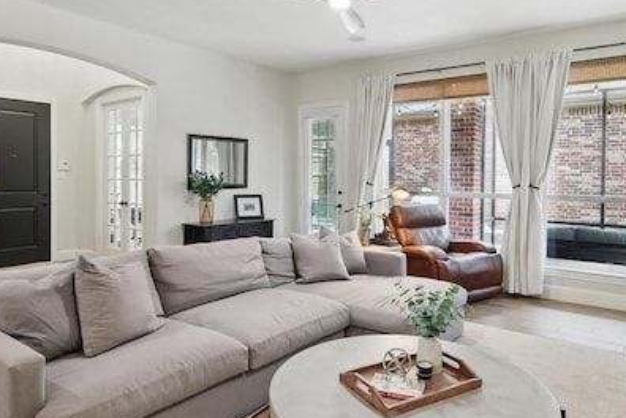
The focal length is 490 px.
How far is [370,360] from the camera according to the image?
2339 mm

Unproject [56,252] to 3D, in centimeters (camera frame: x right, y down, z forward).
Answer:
(-360, 59, 717)

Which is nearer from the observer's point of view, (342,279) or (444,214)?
(342,279)

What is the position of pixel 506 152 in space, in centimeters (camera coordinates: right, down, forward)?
(202, -59, 503)

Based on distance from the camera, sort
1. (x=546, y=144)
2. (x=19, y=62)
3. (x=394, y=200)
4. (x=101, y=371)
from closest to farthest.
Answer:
(x=101, y=371), (x=546, y=144), (x=394, y=200), (x=19, y=62)

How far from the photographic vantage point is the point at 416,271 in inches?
182

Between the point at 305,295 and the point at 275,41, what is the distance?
9.97 ft

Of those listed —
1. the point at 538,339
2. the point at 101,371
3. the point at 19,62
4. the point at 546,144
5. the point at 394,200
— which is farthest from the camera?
the point at 19,62

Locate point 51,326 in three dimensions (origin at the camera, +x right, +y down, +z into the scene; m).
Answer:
(-1.22, 0.54, 2.40)

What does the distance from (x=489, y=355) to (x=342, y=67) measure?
4759mm

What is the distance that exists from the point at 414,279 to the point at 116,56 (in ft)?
11.4

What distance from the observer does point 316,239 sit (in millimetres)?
4076

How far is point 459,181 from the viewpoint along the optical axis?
5625 millimetres

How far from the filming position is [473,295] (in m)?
4.68

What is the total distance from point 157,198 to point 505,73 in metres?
3.89

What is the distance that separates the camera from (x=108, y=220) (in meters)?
7.15

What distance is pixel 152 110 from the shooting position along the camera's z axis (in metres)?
5.26

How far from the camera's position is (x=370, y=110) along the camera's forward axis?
238 inches

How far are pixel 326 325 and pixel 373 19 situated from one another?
114 inches

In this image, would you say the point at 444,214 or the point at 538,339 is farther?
the point at 444,214

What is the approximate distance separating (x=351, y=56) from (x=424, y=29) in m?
1.31

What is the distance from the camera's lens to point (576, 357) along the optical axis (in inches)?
136

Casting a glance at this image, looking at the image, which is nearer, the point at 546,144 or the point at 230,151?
the point at 546,144
